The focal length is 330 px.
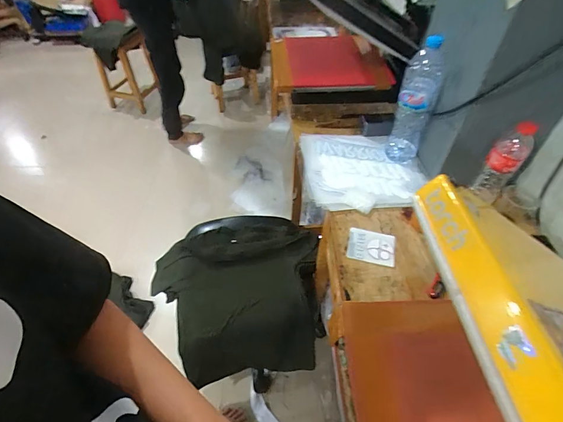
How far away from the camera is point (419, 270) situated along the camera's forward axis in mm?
739

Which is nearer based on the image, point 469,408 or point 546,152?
point 469,408

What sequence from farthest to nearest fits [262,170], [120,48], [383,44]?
[120,48]
[262,170]
[383,44]

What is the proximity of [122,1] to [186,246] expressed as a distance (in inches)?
67.62

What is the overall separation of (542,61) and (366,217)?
0.450 m

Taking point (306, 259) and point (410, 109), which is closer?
point (410, 109)

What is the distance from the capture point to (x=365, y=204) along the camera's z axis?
851mm

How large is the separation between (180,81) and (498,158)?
1.969 metres

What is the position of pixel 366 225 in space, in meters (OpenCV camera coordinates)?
(0.206, 0.035, 0.815)

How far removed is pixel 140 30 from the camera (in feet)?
7.079

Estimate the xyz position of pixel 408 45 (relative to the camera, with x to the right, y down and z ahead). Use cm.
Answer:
(40.6, -53.5, 108.4)

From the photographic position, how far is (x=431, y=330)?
0.476m

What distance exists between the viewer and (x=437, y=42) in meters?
0.760

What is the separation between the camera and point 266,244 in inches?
44.55

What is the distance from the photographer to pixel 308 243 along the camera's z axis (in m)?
1.131

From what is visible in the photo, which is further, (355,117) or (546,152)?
(355,117)

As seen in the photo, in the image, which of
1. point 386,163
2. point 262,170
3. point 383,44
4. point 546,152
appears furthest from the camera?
point 262,170

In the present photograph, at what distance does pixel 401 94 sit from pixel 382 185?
0.232 metres

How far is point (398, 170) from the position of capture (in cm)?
94.3

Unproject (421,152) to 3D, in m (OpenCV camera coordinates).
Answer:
(0.383, -0.160, 0.928)

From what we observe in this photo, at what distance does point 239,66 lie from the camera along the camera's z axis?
261.3 cm

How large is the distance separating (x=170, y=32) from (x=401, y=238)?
1.899 metres

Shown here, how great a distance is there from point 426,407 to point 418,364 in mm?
51
